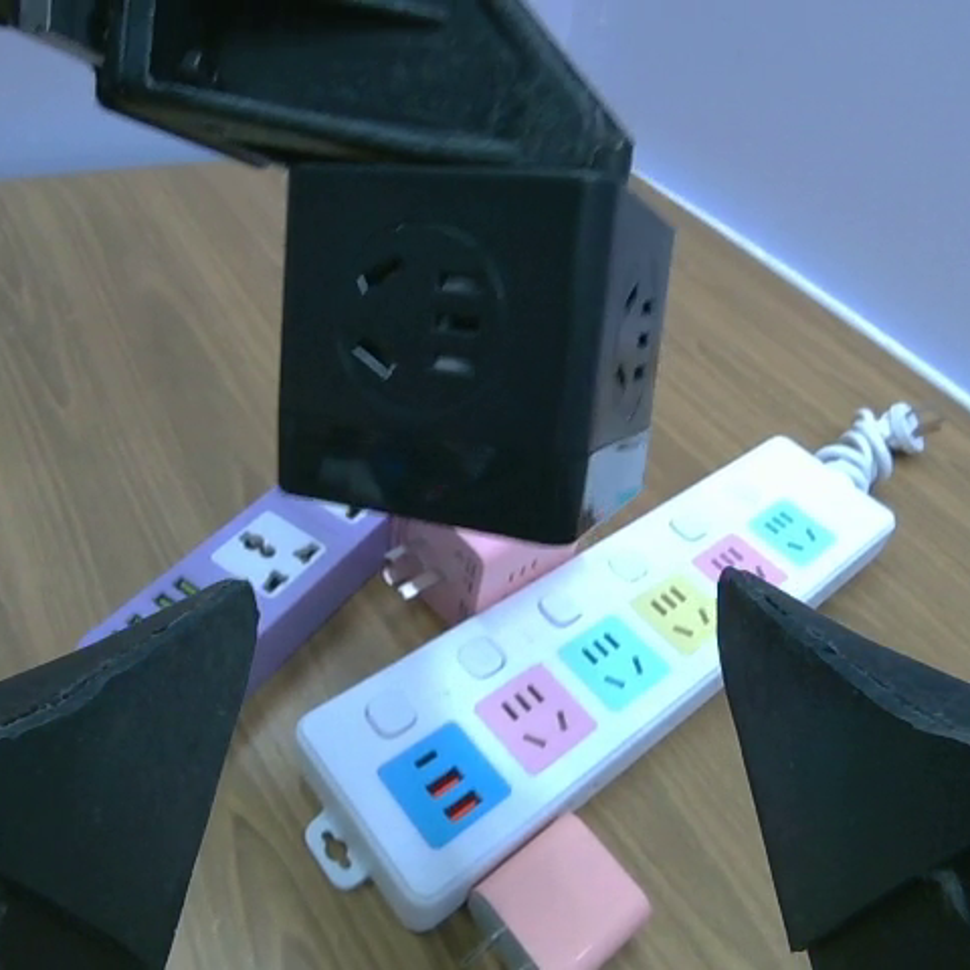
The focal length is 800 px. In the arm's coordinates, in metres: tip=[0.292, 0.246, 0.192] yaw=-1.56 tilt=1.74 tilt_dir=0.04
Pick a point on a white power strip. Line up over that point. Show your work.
White power strip: at (504, 722)
Spot straight below the gripper: (483, 593)
Error right in the picture ≈ 0.026 m
Error up in the picture ≈ 0.065 m (measured in the arm's xy plane; from this camera angle, the point appears below the landing spot)
Picture right, in the arm's axes = (cos(yaw), sin(yaw)) = (cos(-1.56), sin(-1.56)) = (0.011, -1.000)
Picture up, in the arm's axes = (-sin(yaw), cos(yaw)) = (1.000, 0.011)
Move = error right × picture right + error up × picture up = 0.026 × (0.011, -1.000) + 0.065 × (1.000, 0.011) = (0.065, -0.025) m
Goal = tip + move = (0.292, 0.246) + (0.065, -0.025) = (0.357, 0.221) m
Distance to move = √(0.065² + (-0.025)²) = 0.070 m
Already lined up (within 0.02 m)? 0.070 ≥ 0.02, so no
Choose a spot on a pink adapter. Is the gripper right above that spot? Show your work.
Pink adapter: at (459, 570)
Spot straight below the gripper: (483, 593)
Error right in the picture ≈ 0.005 m (measured in the arm's xy plane; from this camera angle, the point appears left of the landing spot)
Error up in the picture ≈ 0.123 m
Picture right, in the arm's axes = (cos(yaw), sin(yaw)) = (cos(-1.56), sin(-1.56)) = (0.011, -1.000)
Picture up, in the arm's axes = (-sin(yaw), cos(yaw)) = (1.000, 0.011)
Move = error right × picture right + error up × picture up = 0.005 × (0.011, -1.000) + 0.123 × (1.000, 0.011) = (0.123, -0.004) m
Goal = tip + move = (0.292, 0.246) + (0.123, -0.004) = (0.415, 0.242) m
Distance to move = √(0.123² + (-0.004)²) = 0.123 m
Lined up (within 0.02 m)? 0.123 ≥ 0.02, so no
